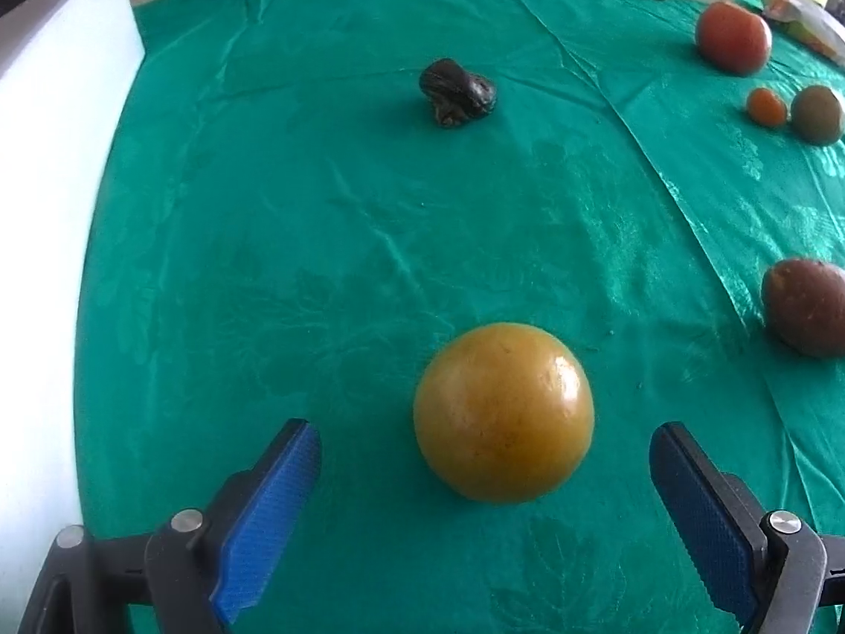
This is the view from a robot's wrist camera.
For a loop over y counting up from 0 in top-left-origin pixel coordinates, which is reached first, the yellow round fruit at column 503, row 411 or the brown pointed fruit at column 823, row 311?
The brown pointed fruit
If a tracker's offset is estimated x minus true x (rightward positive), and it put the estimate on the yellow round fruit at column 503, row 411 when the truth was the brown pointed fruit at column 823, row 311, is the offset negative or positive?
Negative
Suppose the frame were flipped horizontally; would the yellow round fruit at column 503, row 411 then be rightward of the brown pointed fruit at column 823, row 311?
Yes
